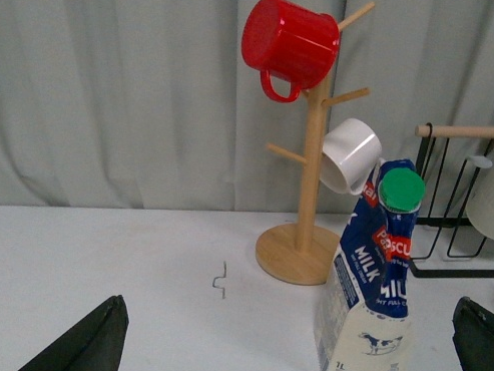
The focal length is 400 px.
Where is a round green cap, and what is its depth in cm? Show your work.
Pixel: (401, 184)
Edge pixels: (382, 180), (421, 200)
Span in pixels = √((421 - 382)² + (200 - 180)²) = 44 px
True span ≈ 3.0 cm
Distance from the camera = focal length · true span / span in pixels = 400 · 3.0 / 44 = 27.3 cm
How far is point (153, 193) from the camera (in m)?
0.618
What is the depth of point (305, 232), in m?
0.513
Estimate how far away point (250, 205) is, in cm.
63.1
